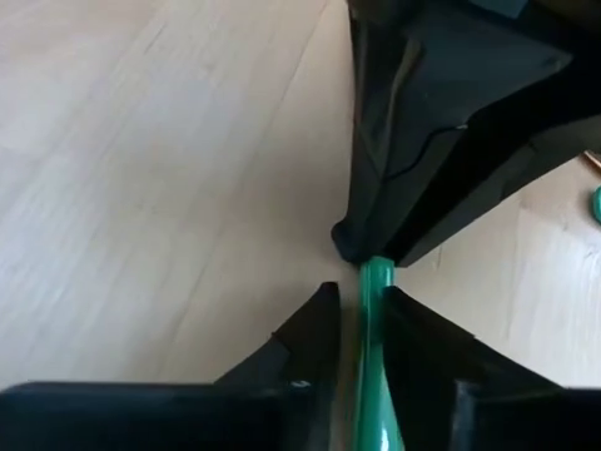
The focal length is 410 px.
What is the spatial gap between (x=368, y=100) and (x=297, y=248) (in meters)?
0.04

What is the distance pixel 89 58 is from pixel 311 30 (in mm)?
62

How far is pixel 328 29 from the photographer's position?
4.96 inches

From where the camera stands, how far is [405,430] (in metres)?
0.08

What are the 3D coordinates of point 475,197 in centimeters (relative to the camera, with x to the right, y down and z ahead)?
(3.7, -0.6, 8.6)

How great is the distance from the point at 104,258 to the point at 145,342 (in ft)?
0.06

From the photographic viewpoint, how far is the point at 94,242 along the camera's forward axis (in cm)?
8.5

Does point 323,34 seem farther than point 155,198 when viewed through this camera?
Yes

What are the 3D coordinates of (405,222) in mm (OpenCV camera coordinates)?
(25, -1, 97)

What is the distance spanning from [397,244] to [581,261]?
0.228 feet

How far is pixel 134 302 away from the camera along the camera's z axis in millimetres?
81

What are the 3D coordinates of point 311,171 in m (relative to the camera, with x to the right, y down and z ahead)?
(0.003, -0.014, 0.102)

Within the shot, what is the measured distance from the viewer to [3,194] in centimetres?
8.5

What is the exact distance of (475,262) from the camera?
0.11 meters

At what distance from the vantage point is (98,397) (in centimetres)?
3.5

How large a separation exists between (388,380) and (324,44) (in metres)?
0.10

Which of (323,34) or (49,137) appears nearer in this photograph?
(49,137)

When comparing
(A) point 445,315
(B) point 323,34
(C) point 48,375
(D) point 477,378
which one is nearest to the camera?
(D) point 477,378

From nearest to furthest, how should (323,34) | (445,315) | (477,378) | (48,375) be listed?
1. (477,378)
2. (48,375)
3. (445,315)
4. (323,34)

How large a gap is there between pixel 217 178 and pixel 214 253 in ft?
0.06

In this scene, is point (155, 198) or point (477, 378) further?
point (155, 198)

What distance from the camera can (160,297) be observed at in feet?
0.27

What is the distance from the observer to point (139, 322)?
0.260 feet
